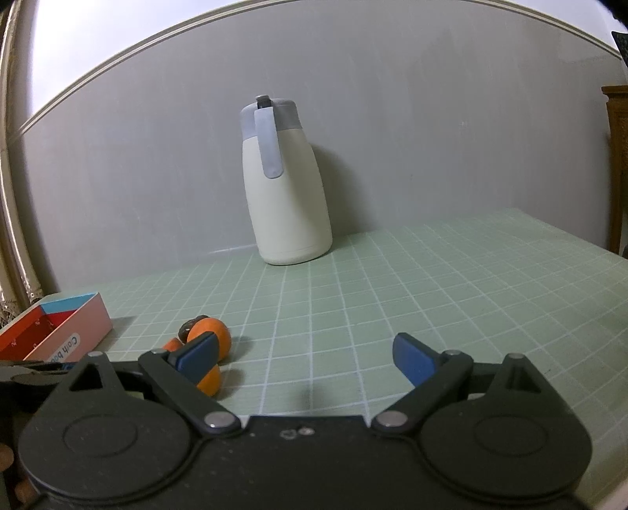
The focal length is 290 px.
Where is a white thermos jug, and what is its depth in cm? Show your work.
Location: (289, 213)
Endpoints: (245, 186), (319, 171)
Size in pixels = √((319 − 245)² + (186 − 171)²) = 76 px
Real size ≈ 12.1 cm
Depth = focal length × real size / size in pixels = 290 × 12.1 / 76 = 46.2 cm
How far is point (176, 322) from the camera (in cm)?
35.1
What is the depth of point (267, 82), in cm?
49.5
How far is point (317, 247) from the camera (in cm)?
47.3
